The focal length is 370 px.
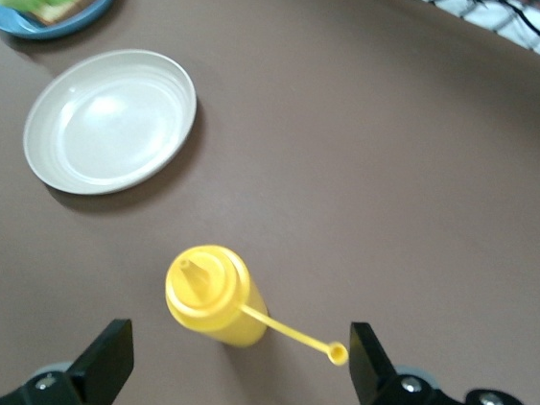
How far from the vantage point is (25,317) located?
1.154ft

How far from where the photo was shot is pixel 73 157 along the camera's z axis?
0.419 meters

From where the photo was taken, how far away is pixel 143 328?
1.102 feet

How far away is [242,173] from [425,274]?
0.665 feet

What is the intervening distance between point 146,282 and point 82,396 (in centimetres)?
25.0

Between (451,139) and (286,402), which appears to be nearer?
(286,402)

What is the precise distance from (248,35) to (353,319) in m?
0.370

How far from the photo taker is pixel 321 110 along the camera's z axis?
0.416 meters

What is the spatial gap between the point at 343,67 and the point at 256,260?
254mm

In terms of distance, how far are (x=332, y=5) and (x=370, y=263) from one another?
0.352 meters

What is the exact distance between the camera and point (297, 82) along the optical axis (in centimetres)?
43.8

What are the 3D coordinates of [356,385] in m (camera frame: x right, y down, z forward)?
(0.032, 0.068, 0.138)

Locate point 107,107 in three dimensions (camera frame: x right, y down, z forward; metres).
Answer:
(-0.197, -0.116, 0.445)

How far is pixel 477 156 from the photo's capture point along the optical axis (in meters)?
0.371

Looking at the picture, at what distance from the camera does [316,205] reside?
0.367 m

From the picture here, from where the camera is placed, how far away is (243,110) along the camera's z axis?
42.8 centimetres

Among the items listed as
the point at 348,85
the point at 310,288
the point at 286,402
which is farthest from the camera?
the point at 348,85

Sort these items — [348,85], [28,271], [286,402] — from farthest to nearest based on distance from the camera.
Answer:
1. [348,85]
2. [28,271]
3. [286,402]

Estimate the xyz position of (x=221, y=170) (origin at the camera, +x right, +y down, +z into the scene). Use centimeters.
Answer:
(-5.2, -3.4, 39.7)

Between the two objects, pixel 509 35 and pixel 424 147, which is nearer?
pixel 424 147

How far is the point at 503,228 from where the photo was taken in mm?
337

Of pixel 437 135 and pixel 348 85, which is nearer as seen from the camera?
pixel 437 135

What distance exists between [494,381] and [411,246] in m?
0.120
